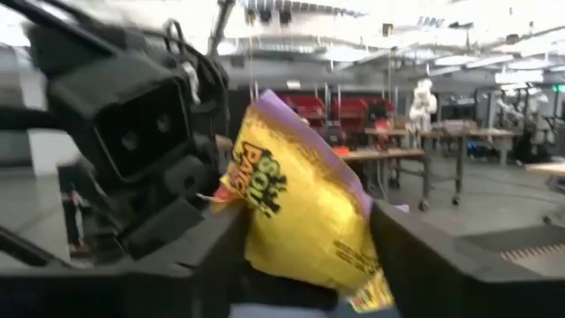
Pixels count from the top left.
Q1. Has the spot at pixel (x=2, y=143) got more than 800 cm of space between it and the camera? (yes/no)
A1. no

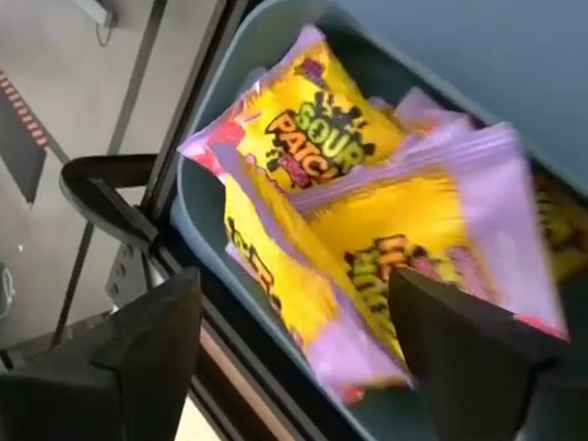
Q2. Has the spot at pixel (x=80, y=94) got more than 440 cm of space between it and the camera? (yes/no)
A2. no

